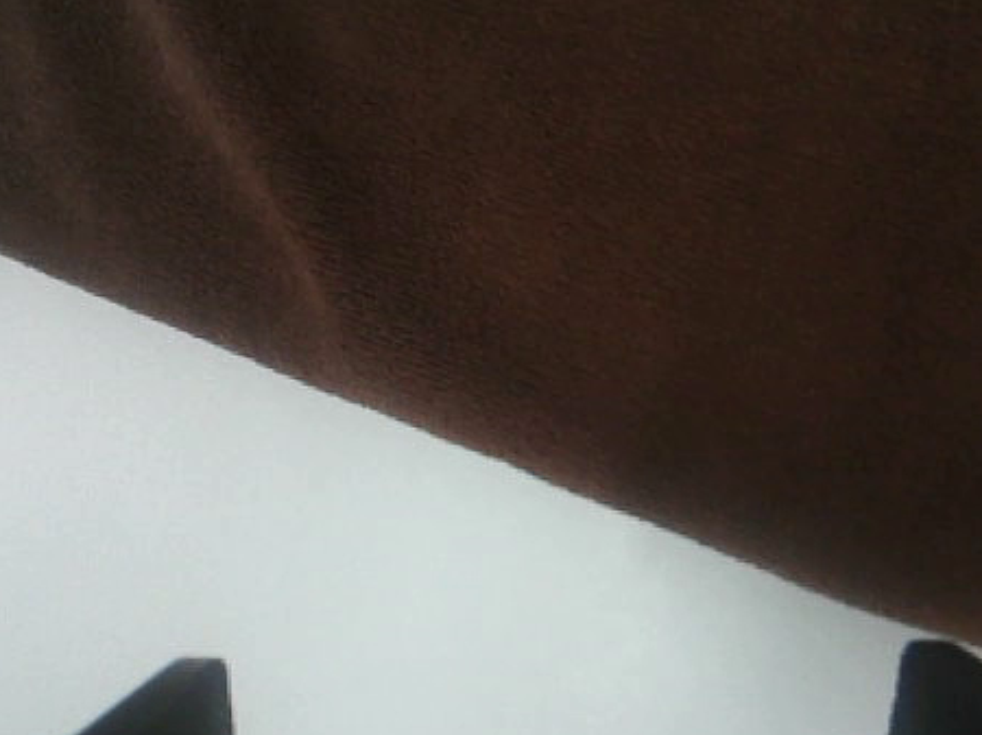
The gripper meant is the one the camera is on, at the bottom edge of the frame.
Along its own axes, the gripper should go toward the cloth at x=618, y=247 by 12mm right and 39mm up.
Along where the gripper points, the separation between its tips and the cloth at x=618, y=247 is 79mm.
